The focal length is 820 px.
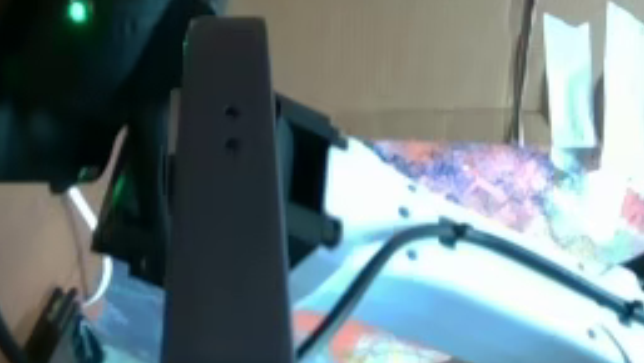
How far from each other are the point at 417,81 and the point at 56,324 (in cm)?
52.3

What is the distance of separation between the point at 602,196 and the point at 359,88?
13.13 inches

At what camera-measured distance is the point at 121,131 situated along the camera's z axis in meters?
0.282

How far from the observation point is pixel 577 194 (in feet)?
3.458

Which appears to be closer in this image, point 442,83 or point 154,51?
point 154,51

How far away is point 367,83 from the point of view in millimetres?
993

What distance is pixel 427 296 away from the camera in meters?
0.340

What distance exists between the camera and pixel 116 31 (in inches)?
9.52

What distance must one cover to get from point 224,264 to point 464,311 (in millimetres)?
275

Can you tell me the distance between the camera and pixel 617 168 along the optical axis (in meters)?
1.029

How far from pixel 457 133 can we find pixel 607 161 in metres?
0.182

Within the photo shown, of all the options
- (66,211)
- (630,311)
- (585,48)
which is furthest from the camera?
(585,48)

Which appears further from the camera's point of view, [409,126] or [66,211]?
[409,126]

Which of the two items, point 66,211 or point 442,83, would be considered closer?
point 66,211

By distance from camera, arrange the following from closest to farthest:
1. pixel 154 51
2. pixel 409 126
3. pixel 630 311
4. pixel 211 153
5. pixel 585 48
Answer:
pixel 211 153
pixel 154 51
pixel 630 311
pixel 585 48
pixel 409 126

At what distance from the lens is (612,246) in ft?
3.572

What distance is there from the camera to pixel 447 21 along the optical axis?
943 millimetres

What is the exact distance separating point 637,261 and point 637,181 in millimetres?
663

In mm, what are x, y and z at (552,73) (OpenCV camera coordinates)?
(263, -126, 969)

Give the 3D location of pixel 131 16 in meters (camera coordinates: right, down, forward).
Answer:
(-0.057, -0.050, 0.238)

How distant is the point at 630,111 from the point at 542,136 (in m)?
0.101

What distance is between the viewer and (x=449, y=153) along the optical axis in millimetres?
1037

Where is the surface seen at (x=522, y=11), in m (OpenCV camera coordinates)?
(0.222, -0.192, 0.933)
